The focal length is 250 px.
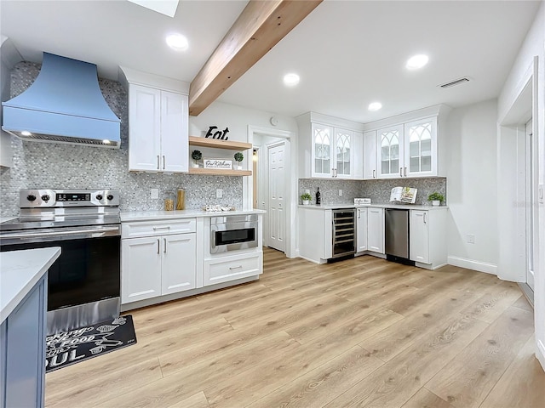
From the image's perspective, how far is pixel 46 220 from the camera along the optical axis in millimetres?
2148

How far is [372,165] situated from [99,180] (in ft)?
14.0

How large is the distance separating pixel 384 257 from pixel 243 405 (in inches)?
145

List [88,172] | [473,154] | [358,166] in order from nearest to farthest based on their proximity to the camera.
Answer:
[88,172] < [473,154] < [358,166]

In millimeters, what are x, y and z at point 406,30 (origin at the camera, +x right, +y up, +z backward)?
(1079, 1401, -2018)

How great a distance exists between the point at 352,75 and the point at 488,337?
2.76 m

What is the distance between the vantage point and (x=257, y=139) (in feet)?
17.8

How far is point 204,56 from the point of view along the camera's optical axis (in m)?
2.41

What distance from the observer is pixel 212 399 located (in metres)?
1.40

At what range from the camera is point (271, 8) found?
1.45m

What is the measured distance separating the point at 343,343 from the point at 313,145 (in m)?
3.07

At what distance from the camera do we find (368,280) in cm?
329

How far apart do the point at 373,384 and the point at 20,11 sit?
3.48m

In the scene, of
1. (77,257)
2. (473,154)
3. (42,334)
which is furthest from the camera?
(473,154)

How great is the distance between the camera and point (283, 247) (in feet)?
15.7

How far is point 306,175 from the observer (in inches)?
168

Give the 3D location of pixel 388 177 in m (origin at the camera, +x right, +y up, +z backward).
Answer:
(2.05, 0.47, -4.43)

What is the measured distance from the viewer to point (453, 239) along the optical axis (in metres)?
3.96

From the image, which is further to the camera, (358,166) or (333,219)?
(358,166)

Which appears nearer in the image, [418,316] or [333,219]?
[418,316]

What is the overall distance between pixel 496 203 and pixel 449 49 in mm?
2415

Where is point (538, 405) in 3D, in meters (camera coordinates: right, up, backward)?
(1.44, -1.09, -1.35)
